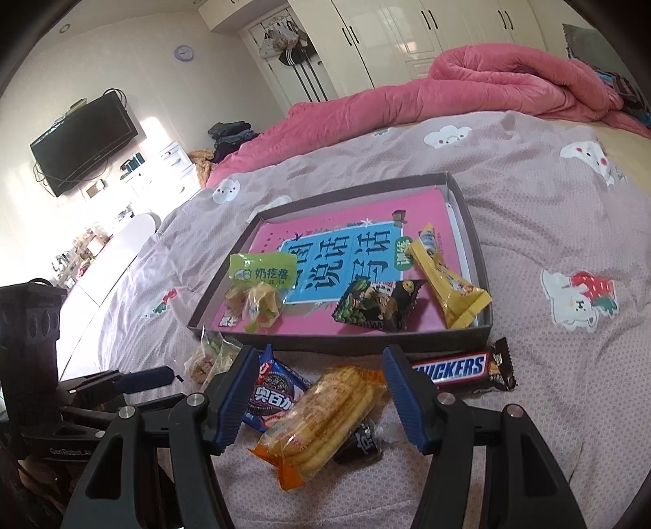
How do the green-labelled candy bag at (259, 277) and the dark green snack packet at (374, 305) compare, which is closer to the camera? The dark green snack packet
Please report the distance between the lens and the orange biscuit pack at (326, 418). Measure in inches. About 5.1 in
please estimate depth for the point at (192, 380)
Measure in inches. About 8.5 in
